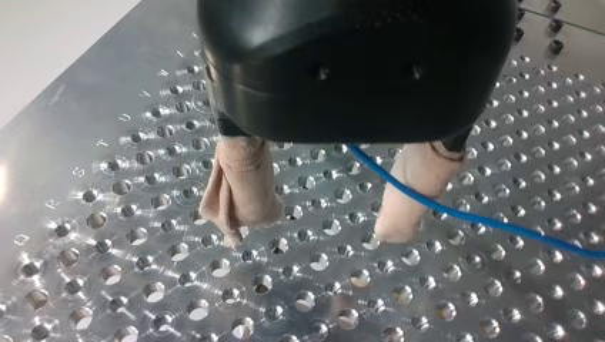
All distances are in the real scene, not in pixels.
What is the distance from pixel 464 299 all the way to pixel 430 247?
2.9 cm

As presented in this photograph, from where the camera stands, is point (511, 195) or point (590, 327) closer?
point (590, 327)

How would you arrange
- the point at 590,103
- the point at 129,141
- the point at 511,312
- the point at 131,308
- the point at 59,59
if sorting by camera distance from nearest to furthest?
the point at 131,308 → the point at 511,312 → the point at 129,141 → the point at 59,59 → the point at 590,103

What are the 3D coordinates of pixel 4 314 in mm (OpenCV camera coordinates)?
(-119, 51, 169)

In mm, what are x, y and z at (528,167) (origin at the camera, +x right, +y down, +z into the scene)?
(128, -10, 253)

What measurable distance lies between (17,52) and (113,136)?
3.56 inches

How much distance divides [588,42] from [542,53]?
51 mm

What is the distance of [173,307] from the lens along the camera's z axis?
180 millimetres

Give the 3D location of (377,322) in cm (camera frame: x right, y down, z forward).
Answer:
(3.0, 6.0, 18.7)

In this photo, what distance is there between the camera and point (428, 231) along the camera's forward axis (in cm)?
21.8

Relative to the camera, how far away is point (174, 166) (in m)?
0.221

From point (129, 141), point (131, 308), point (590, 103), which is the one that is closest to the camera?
point (131, 308)

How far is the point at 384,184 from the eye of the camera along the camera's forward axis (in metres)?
0.232

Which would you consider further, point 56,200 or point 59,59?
point 59,59

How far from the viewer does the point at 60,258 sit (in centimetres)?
18.5

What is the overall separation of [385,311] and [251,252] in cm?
6.5

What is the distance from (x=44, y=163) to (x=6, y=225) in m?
0.036

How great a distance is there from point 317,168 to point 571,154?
0.518 feet

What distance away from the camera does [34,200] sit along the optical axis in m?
0.199

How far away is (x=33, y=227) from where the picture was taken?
19.2 centimetres

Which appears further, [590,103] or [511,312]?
[590,103]

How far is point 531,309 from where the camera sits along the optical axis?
7.90 inches

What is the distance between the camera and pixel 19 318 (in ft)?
0.555
